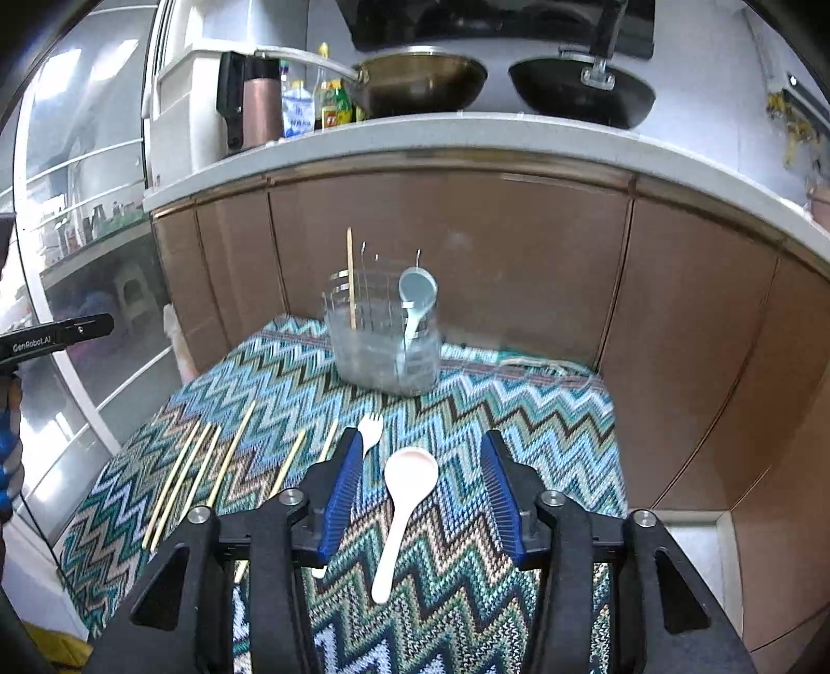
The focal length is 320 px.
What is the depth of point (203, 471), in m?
0.29
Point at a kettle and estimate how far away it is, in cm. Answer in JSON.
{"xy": [258, 106], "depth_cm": 44.2}
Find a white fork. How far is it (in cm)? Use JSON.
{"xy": [370, 426], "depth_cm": 35.0}
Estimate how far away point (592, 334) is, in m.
0.42
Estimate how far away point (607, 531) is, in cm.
6.6
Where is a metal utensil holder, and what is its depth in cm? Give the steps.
Position in the image: (373, 354)
Edges: (374, 267), (391, 393)
Size in the image = √((391 - 374)² + (393 - 267)²) = 127 px
Actual size ≈ 16.1 cm
Distance from the camera = focal length × actual size / size in the image = 320 × 16.1 / 127 = 40.6 cm
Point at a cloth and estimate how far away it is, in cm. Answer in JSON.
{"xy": [459, 609], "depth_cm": 18.7}
